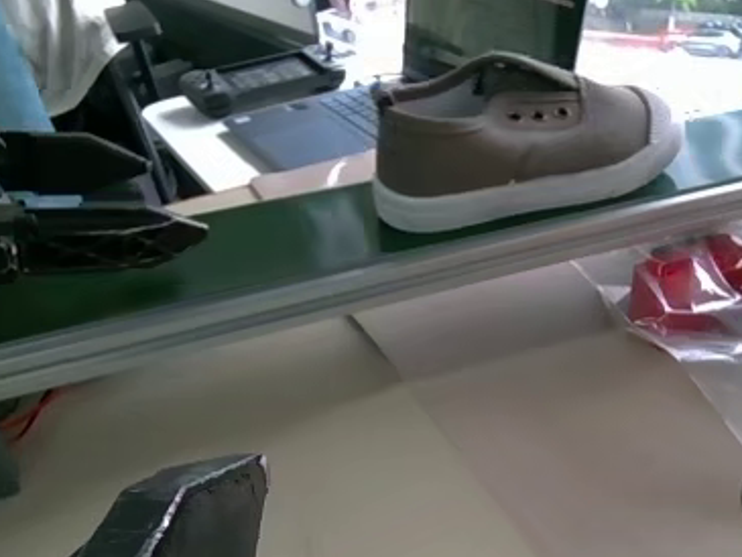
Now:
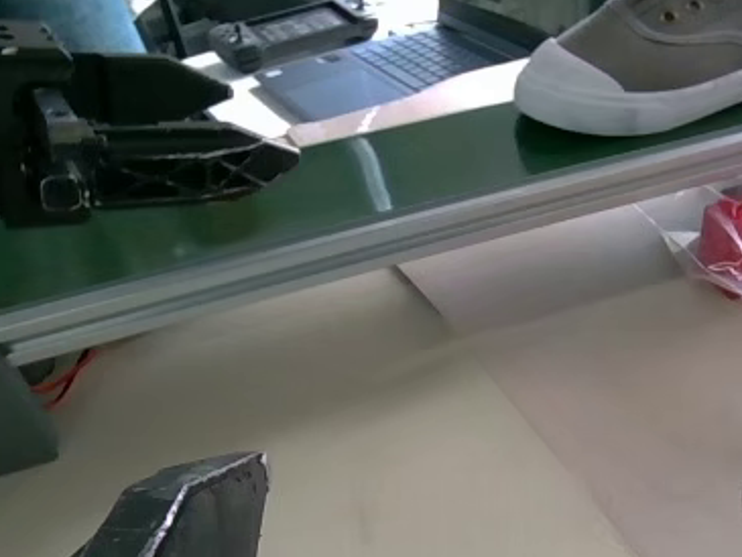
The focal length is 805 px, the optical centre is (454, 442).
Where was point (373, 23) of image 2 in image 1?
[340, 74]
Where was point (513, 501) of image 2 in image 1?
[446, 537]
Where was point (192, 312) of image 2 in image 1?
[150, 357]
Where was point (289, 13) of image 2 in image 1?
[259, 61]
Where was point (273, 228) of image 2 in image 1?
[228, 280]
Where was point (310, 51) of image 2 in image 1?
[278, 99]
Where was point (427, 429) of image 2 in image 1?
[370, 469]
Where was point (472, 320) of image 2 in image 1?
[417, 366]
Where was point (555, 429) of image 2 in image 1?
[489, 471]
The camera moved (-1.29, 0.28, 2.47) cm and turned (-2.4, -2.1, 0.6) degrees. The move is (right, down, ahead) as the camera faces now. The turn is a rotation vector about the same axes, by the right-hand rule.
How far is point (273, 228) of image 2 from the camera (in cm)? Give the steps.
Match in image 1: (228, 280)
Lens distortion: small
Corrected for the turn = (228, 280) rotated by (2.4, 2.1, -0.6) degrees = (256, 249)
Shift in y = 249 - 228 = 21 px
Pixels from centre = 249 - 442 = -193 px
Depth = (focal length × move down - pixels from centre × move ahead) / shift = (805 × 0.28 - (-193) × 2.47) / 21 = (225.4 - (-476.71)) / 21 = 702.11 / 21 = 33.4 cm
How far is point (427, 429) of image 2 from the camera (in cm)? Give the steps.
Match in image 1: (370, 469)
Lens distortion: small
Corrected for the turn = (370, 469) rotated by (2.4, 2.1, -0.6) degrees = (400, 436)
Shift in x = 400 - 427 = -27 px
Pixels from centre = 400 - 454 = -54 px
Depth = (focal length × move right - pixels from centre × move ahead) / shift = (805 × (-1.29) - (-54) × 2.47) / (-27) = (-1038.45 - (-133.38)) / (-27) = -905.07 / (-27) = 33.5 cm
